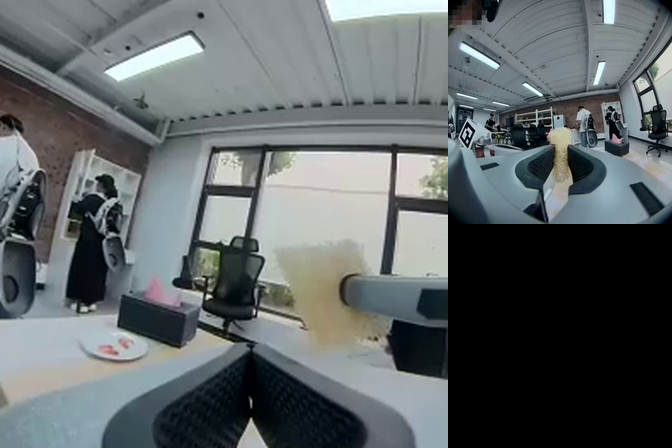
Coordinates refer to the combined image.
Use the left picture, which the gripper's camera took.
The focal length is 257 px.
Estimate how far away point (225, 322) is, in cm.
261.3
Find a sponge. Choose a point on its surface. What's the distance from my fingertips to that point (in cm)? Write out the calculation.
Where the fingertips would meet: at (266, 336), depth ≈ 11.0 cm
Sponge: at (316, 292), depth ≈ 18.5 cm
Ahead = object depth − fingertip depth = 18.5 − 11.0 = 7.5 cm
Right of the fingertips ≈ 4.2 cm
Down from the fingertips ≈ 0.2 cm
Straight-line distance = √(ahead² + right² + down²) = √(7.5² + 4.2² + 0.2²) = 8.6 cm
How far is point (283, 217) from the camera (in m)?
3.325
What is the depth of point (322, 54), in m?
2.127
